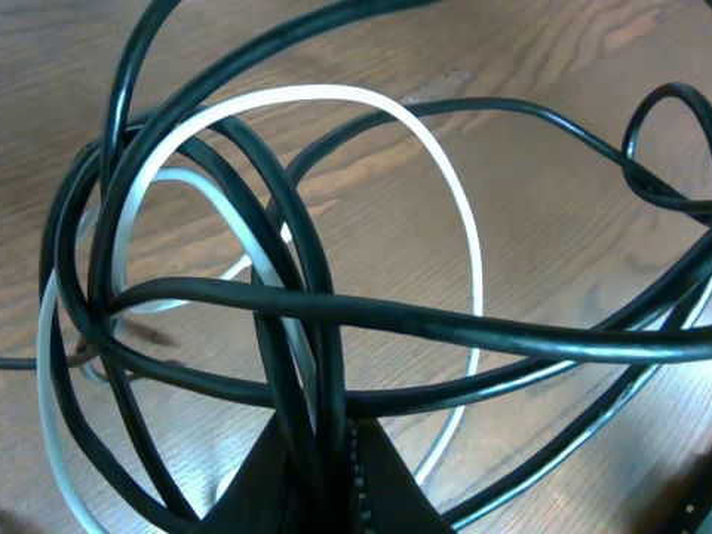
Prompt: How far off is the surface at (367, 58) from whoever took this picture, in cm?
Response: It's about 40.0 cm away.

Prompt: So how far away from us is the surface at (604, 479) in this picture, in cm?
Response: Estimated at 42.3 cm.

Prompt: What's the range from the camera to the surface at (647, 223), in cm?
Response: Looks like 50.0 cm.

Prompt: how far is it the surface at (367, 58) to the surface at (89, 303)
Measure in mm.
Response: Roughly 355 mm in a straight line.

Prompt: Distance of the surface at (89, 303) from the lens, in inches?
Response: Estimated at 4.0 in.

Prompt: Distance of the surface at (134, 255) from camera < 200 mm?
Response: No

